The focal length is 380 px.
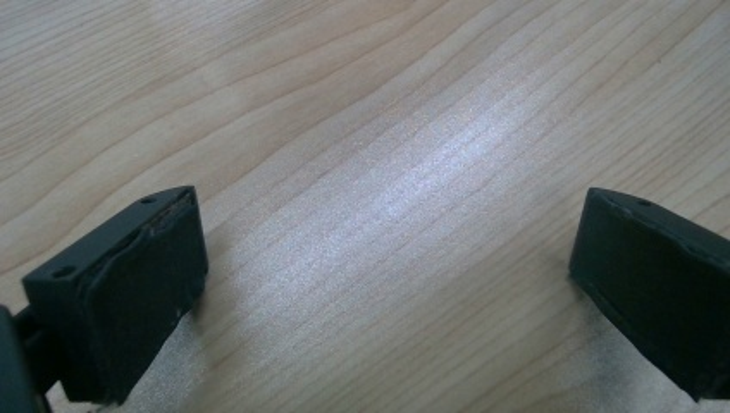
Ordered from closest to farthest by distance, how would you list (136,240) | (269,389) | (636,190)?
(136,240), (269,389), (636,190)

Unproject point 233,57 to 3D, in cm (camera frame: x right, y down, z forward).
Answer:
(-4.4, -4.9, 12.3)

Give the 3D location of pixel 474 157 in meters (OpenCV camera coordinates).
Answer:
(0.032, -0.015, 0.110)

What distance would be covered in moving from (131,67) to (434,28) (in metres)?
0.10

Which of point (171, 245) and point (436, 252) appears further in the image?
point (436, 252)

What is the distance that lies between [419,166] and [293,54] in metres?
0.06

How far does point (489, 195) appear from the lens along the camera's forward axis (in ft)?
0.35

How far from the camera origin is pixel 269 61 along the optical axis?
0.403ft

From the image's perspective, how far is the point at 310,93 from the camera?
4.65 inches

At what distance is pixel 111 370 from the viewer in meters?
0.06

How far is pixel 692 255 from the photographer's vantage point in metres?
0.06

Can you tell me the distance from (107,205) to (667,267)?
12.9 centimetres

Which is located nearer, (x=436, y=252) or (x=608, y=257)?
(x=608, y=257)

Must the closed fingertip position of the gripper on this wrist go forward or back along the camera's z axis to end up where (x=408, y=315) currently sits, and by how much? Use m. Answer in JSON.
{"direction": "back", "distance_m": 0.019}

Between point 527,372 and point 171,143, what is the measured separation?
0.11 meters

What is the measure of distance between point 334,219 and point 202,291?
38 mm

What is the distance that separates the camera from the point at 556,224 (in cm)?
10.3

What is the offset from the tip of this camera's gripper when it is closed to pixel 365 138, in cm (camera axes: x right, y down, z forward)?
(-1.0, -2.2, 0.0)

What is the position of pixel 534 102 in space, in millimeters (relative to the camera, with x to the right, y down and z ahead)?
(54, -33, 119)

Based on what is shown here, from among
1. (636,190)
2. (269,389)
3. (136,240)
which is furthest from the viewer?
(636,190)

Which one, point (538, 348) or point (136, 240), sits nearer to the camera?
point (136, 240)

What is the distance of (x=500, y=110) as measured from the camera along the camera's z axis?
117 mm

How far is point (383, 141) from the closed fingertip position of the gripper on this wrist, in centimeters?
2.2

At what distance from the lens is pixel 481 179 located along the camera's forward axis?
108 mm

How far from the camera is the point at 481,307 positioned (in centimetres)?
9.4

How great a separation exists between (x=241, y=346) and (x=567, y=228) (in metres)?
0.09

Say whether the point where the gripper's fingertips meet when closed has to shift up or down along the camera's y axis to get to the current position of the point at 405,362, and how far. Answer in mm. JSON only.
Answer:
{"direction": "down", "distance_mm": 35}
